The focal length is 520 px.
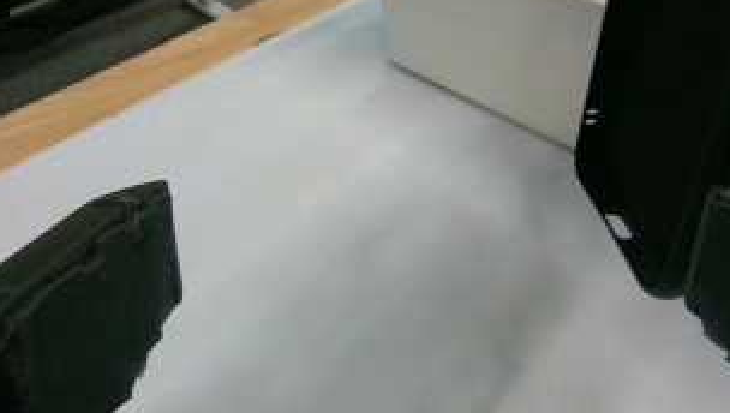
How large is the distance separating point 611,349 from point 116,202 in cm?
21.3

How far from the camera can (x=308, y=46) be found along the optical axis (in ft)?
1.33

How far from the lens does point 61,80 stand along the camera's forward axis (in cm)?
155.2

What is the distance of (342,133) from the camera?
330 mm

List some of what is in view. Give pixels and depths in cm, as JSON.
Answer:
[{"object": "white bin", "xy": [500, 30], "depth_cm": 28.6}]

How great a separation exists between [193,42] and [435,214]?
30.1cm

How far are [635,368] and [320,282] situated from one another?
0.14 metres

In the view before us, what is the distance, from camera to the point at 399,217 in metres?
0.28

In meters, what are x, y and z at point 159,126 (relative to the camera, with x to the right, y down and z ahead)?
(-0.135, -0.053, 0.345)

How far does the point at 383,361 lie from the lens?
0.23 m

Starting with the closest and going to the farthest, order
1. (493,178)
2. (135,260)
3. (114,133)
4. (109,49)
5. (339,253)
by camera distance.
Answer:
(135,260) → (339,253) → (493,178) → (114,133) → (109,49)

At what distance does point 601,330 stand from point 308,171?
17.6 centimetres

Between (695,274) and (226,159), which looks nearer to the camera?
(695,274)

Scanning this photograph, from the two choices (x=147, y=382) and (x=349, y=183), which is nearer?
(x=147, y=382)

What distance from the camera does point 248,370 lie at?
22.8cm

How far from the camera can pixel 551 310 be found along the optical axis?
238mm

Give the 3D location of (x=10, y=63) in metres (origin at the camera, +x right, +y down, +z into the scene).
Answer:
(-1.090, -0.442, 1.620)

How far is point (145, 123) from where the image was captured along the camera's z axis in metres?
0.35
